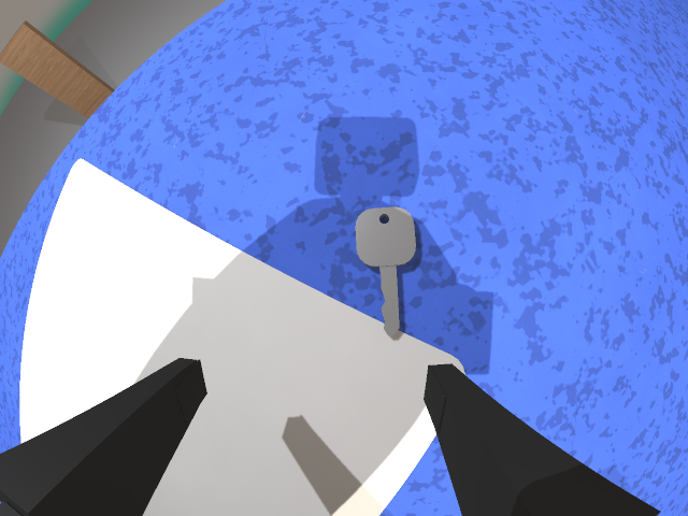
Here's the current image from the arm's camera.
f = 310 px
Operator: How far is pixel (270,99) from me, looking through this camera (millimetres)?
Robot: 141
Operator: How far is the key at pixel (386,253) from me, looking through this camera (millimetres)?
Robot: 119
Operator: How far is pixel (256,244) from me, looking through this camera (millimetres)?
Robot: 131
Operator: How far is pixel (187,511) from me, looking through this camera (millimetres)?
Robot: 118
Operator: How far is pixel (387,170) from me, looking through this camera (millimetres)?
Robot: 127
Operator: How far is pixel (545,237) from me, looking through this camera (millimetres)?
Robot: 114
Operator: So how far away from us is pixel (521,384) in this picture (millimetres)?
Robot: 107
